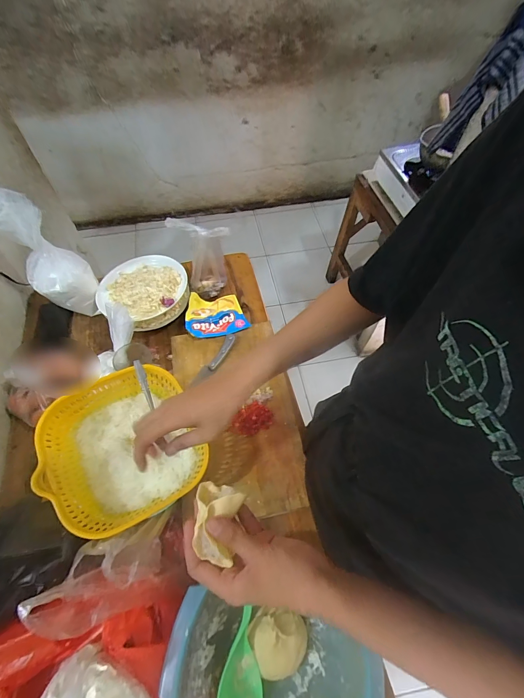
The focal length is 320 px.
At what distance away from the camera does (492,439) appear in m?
0.204

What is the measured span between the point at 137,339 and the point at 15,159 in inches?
25.38

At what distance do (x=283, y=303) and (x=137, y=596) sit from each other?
146.3 centimetres

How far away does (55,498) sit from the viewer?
1.394 feet

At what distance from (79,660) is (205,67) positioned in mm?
2054

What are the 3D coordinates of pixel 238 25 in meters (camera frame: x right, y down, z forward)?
(-0.104, -1.400, 1.466)

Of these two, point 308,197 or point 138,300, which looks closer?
point 138,300

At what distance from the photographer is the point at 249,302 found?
798mm

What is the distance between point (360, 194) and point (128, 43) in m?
1.235

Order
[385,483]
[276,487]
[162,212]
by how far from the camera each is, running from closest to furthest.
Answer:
[385,483], [276,487], [162,212]

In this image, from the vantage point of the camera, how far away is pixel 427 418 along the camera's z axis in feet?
0.829

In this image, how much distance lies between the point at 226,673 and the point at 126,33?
212.3cm

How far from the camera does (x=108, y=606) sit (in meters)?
0.361

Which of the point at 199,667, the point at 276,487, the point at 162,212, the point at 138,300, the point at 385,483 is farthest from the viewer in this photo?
the point at 162,212

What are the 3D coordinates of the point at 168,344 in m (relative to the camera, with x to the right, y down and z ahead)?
(-0.213, -0.009, 0.721)

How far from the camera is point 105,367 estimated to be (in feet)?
2.101

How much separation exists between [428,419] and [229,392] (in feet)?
0.674

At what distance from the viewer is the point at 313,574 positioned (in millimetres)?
272

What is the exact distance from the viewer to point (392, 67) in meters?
1.575

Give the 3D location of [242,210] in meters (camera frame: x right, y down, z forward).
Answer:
(-0.129, -0.871, 2.068)

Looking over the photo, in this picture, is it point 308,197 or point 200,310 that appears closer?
point 200,310

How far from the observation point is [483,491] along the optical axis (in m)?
0.206

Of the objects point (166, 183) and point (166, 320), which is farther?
point (166, 183)
